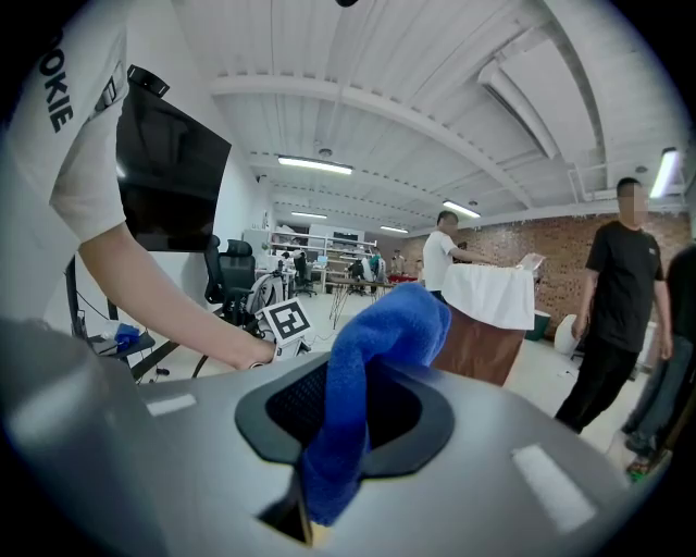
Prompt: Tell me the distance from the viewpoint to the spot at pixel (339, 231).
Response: approximately 456.3 cm

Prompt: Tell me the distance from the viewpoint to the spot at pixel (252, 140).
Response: approximately 205.5 cm

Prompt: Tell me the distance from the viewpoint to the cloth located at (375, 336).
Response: approximately 8.4 cm

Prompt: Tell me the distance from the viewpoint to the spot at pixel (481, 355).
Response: approximately 57.7 cm

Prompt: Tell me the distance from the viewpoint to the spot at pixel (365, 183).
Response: approximately 324.3 cm

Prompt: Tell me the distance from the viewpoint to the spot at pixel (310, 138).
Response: approximately 212.0 cm

